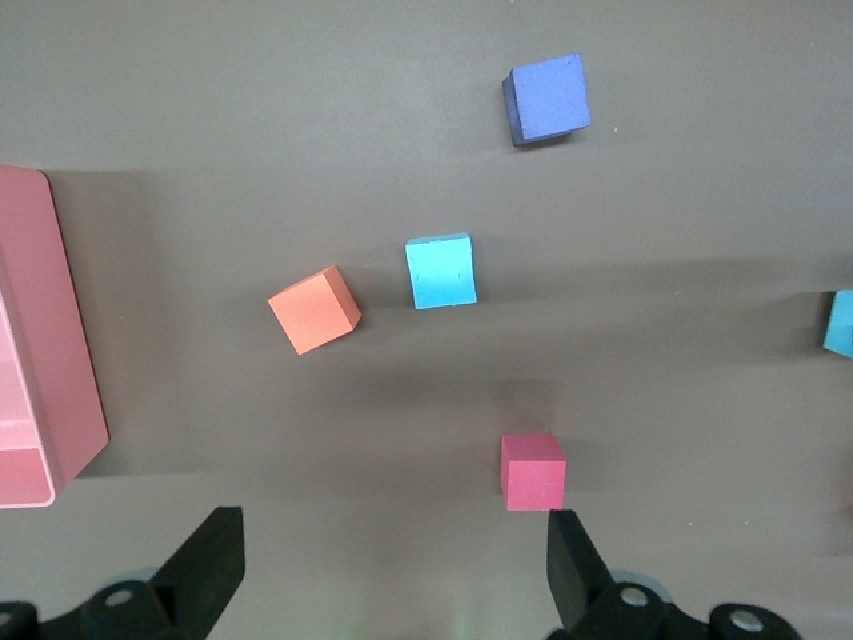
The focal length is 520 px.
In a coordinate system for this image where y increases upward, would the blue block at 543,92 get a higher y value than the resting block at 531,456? yes
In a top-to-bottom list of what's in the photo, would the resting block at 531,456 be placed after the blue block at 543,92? yes
